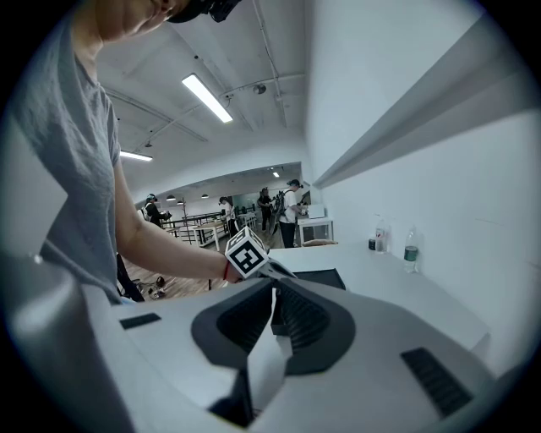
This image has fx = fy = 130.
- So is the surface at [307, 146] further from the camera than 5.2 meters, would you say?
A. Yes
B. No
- B
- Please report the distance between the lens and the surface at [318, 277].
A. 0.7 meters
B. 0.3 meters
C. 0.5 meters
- C
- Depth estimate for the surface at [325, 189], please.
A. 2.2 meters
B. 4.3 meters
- A
